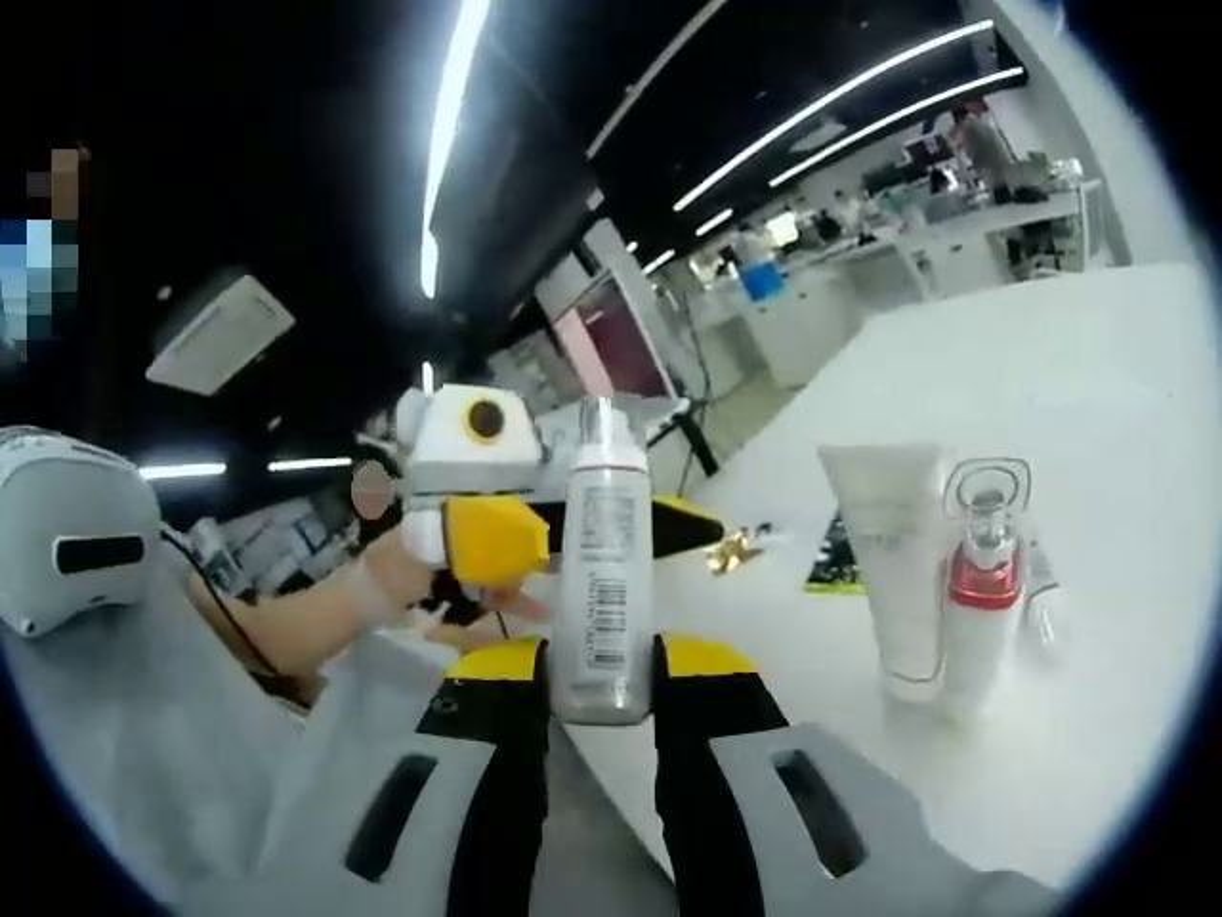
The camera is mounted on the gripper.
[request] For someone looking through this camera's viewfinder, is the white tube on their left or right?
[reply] right
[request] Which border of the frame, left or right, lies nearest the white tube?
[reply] right
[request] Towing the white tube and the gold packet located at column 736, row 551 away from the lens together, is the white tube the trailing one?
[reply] yes
